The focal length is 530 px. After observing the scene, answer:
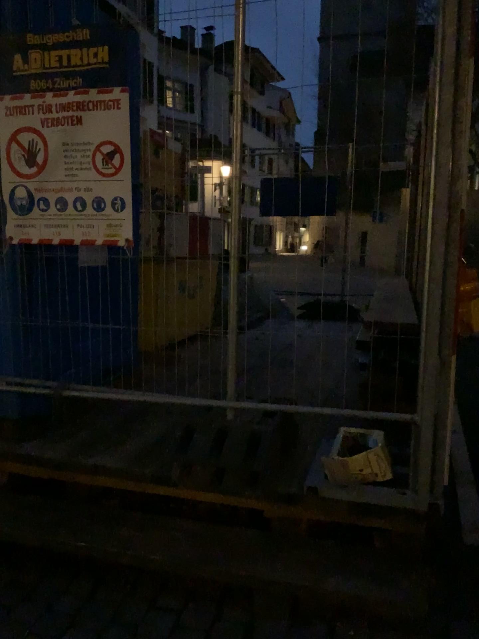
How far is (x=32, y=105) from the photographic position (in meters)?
2.19

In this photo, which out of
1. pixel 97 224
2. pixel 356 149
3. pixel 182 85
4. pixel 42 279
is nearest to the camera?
pixel 356 149

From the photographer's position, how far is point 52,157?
220 cm

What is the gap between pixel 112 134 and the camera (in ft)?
6.99

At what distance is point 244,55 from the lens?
194 cm

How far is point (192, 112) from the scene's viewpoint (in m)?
2.05

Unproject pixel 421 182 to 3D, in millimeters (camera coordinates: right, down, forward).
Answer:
(626, -445, 1816)

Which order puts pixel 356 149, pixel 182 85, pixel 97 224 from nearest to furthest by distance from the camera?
pixel 356 149 → pixel 182 85 → pixel 97 224

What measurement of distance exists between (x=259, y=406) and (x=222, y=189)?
33.9 inches

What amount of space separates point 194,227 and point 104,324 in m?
1.74

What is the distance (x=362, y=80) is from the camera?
1.84 meters

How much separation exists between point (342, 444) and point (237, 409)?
1.91 ft

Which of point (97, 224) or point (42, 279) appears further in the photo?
point (42, 279)

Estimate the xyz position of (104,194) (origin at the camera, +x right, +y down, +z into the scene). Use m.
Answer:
(-0.55, -0.48, 2.18)

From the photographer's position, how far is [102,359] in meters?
2.31

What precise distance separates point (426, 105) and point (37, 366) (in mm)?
1948

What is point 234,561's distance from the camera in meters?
1.89

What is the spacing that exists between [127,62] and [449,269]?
143 cm

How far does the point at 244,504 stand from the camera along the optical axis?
2029 millimetres

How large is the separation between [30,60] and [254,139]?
1.00 meters

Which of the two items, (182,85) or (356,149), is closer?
(356,149)

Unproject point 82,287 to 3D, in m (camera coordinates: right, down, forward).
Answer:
(-0.67, -0.11, 2.29)
